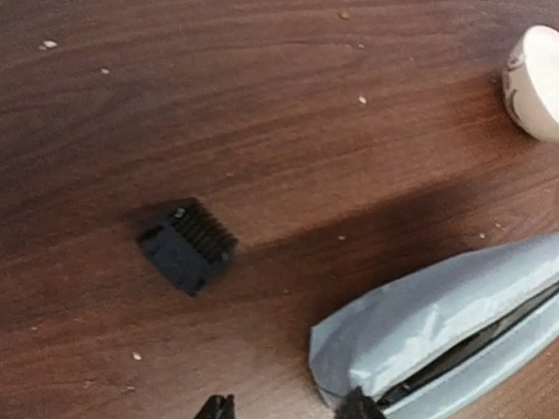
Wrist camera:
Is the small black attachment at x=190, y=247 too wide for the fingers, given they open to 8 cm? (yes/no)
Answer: no
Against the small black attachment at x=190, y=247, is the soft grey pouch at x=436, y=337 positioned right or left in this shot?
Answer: right
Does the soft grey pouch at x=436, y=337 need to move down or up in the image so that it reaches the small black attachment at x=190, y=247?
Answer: up
